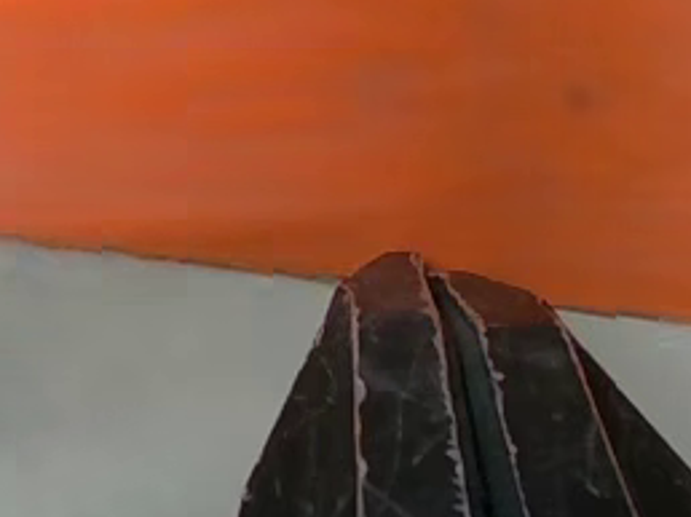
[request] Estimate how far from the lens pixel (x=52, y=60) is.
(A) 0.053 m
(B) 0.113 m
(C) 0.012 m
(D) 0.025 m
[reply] (B) 0.113 m
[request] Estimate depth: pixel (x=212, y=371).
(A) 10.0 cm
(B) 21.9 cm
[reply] (A) 10.0 cm
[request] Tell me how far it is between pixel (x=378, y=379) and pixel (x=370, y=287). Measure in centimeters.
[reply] 1.7 cm
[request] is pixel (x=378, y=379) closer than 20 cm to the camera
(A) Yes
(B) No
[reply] (A) Yes
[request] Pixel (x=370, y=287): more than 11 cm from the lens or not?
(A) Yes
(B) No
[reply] (B) No
